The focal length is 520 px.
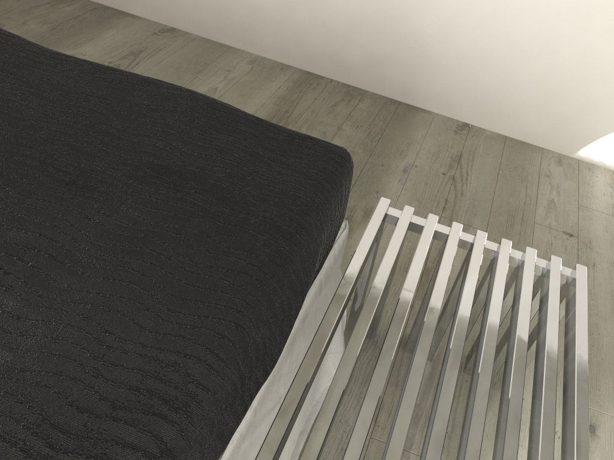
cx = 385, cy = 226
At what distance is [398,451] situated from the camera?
0.94 metres

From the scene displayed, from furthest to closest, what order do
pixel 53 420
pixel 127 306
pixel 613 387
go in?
1. pixel 613 387
2. pixel 127 306
3. pixel 53 420

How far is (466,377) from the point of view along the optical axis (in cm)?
174

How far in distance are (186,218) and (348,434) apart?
2.92 feet

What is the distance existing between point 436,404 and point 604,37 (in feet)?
6.90

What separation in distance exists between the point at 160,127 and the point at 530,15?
6.46 ft

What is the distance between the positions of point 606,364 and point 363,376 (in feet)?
2.95

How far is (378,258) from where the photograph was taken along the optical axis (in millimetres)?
2053

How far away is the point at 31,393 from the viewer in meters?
0.67

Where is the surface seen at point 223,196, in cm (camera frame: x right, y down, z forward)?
(-31, -6, 100)

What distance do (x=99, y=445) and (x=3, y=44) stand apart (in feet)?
3.39

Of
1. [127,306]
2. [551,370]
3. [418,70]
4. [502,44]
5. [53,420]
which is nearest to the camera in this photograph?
[53,420]

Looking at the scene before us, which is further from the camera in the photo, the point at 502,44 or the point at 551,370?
the point at 502,44

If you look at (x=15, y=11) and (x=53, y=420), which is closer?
(x=53, y=420)

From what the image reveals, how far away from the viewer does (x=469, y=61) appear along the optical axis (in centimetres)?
271

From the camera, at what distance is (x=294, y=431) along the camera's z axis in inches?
51.0

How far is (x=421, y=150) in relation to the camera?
2.65 metres

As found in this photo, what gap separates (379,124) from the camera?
274 cm

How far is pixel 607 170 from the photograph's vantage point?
2.86 metres

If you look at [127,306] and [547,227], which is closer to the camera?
[127,306]

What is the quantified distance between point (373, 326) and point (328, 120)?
1.32 m

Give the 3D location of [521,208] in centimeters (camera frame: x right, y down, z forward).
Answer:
(64, -8, 246)

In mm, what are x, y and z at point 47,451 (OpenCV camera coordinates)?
(-405, 270, 627)
